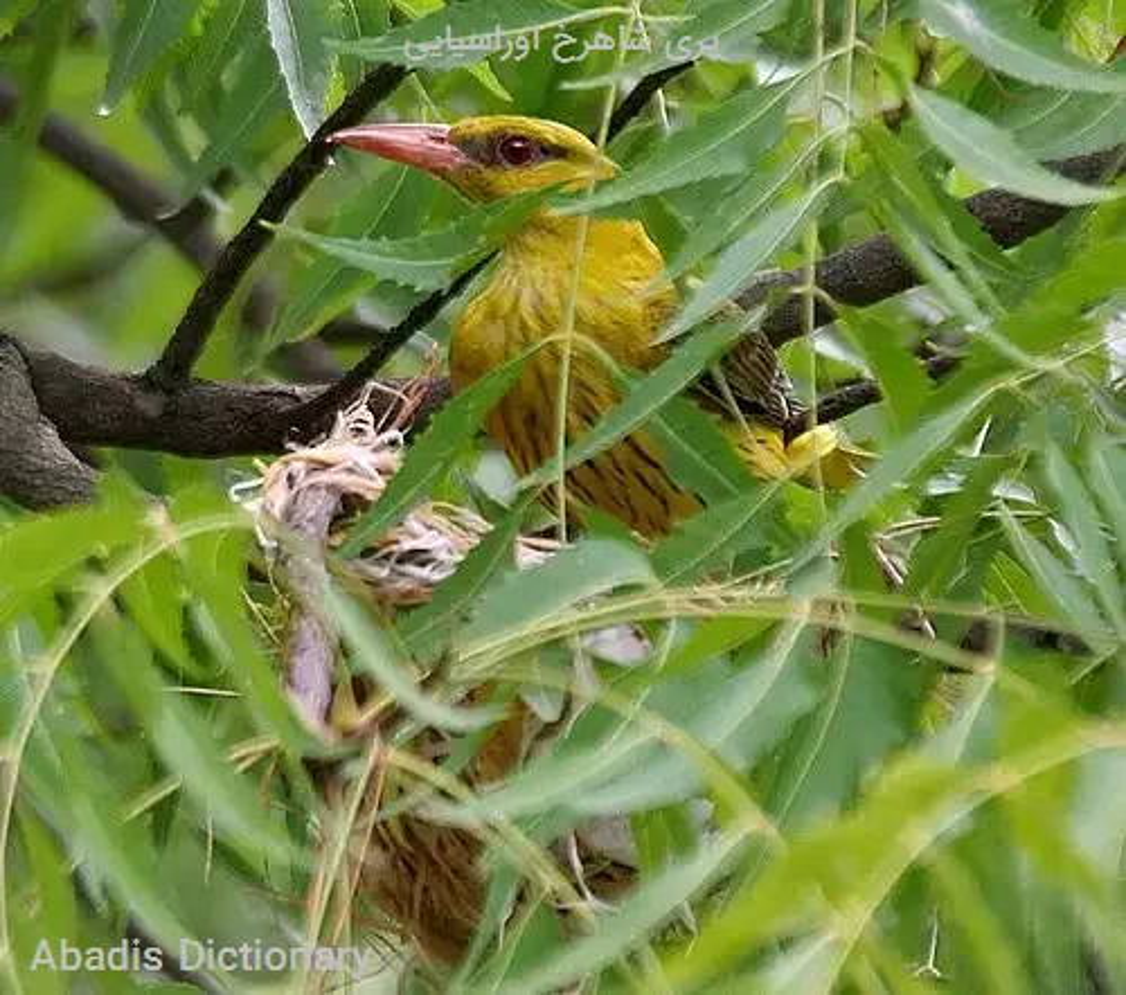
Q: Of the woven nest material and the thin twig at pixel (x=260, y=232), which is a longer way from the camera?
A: the thin twig
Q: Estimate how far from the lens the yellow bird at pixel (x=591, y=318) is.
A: 84.4 centimetres
